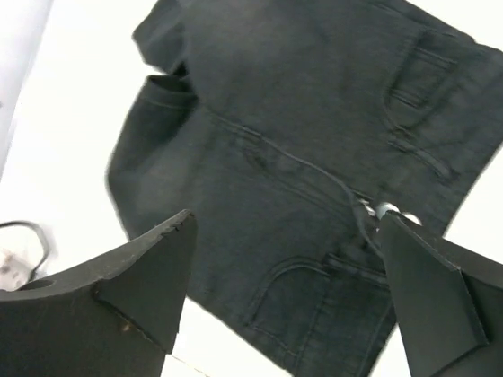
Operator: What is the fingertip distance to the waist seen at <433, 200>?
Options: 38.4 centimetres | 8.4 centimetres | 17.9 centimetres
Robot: 17.9 centimetres
